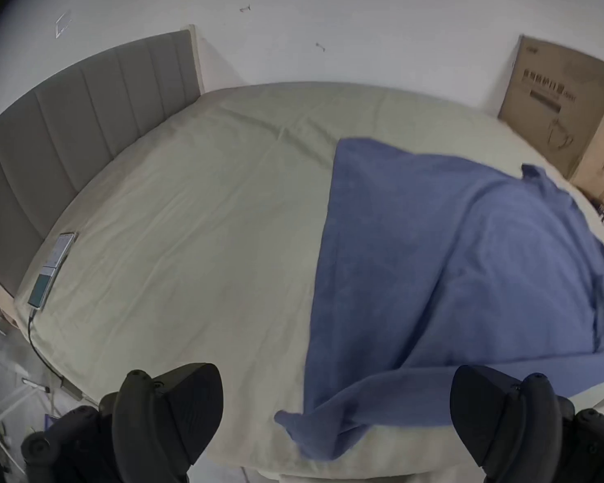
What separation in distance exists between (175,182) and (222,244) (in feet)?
0.680

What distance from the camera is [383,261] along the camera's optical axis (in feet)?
0.767

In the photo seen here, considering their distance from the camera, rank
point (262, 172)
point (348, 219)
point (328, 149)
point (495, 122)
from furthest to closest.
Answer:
point (495, 122) → point (328, 149) → point (262, 172) → point (348, 219)

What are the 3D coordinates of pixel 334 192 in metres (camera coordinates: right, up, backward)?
(0.044, 0.069, -0.318)

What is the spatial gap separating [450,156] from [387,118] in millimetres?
228

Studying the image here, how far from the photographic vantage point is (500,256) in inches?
9.00

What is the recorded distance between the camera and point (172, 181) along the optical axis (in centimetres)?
38.4

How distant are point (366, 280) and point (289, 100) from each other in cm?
67.0

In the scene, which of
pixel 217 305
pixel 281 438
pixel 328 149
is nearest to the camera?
pixel 281 438

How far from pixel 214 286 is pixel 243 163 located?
24.4 cm

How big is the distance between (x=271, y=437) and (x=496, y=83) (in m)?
1.443

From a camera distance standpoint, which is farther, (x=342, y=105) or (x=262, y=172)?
(x=342, y=105)

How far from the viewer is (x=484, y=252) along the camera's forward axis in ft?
0.763

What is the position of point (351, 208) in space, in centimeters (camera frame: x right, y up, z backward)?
(6.3, 4.3, -29.3)

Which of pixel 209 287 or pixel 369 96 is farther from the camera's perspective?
pixel 369 96

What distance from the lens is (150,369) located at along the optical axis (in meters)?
0.174

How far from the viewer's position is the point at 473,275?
0.687 ft

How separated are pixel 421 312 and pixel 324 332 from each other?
93mm

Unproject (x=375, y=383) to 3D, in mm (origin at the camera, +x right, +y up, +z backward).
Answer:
(50, -102, -139)

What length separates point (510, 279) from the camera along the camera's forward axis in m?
0.204

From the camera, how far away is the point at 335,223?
0.277 m

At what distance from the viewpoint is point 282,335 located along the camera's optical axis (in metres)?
0.194

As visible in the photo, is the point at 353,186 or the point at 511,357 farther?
the point at 353,186
